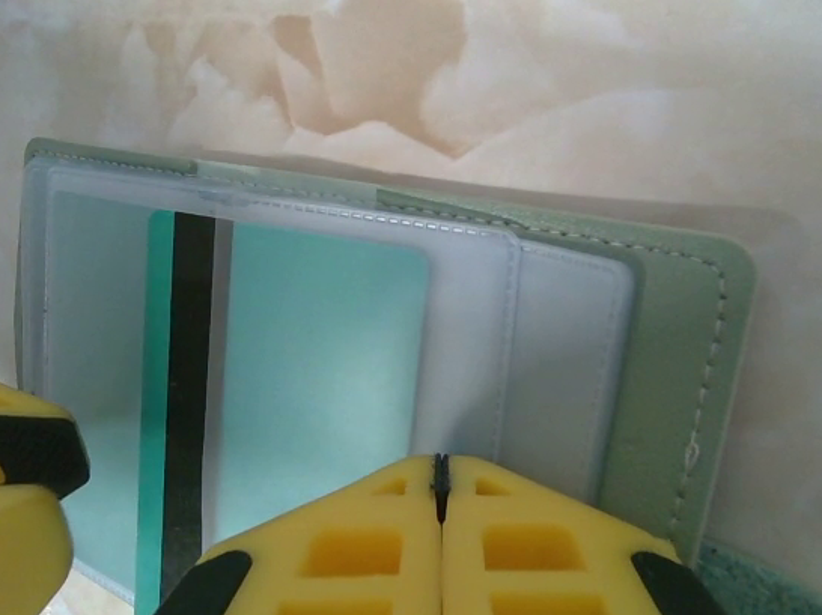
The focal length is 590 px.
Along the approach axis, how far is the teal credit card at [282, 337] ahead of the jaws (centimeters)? 2.2 cm
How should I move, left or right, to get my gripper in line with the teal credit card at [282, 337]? left
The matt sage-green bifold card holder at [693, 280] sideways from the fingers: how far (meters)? 0.033 m to the right
